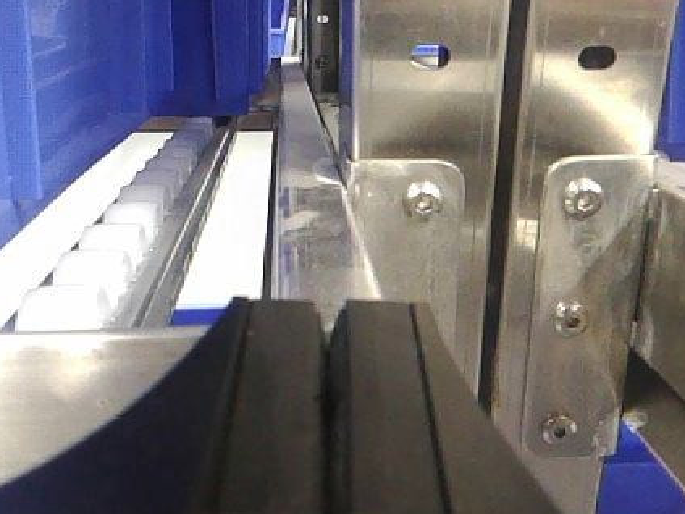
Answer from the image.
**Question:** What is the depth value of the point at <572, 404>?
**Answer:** The point at <572, 404> is at a depth of 13.0 inches.

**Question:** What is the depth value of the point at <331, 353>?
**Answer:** The point at <331, 353> is at a depth of 3.9 inches.

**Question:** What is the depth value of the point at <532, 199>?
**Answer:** The point at <532, 199> is at a depth of 11.2 inches.

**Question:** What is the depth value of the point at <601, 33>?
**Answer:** The point at <601, 33> is at a depth of 10.2 inches.

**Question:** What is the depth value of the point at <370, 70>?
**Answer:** The point at <370, 70> is at a depth of 9.9 inches.

